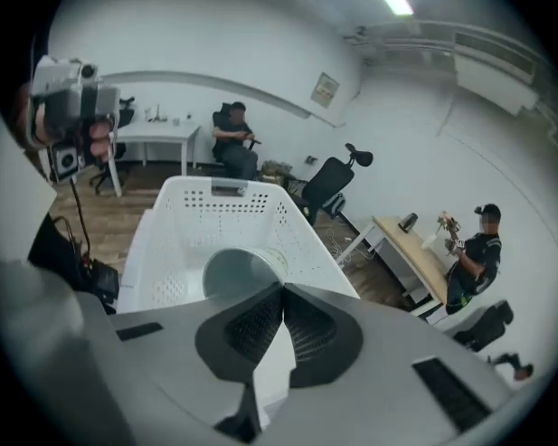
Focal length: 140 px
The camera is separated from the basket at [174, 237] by 0.25 metres.
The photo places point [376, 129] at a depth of 1.76 metres.
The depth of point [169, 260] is 0.21 metres.
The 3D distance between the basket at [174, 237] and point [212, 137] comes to 2.41 metres.
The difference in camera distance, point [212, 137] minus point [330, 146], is -0.70 metres.
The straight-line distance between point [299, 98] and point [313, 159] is 1.34 metres.
